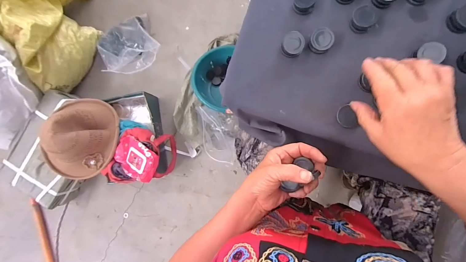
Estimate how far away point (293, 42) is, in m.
0.342
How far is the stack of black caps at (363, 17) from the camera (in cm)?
33.2
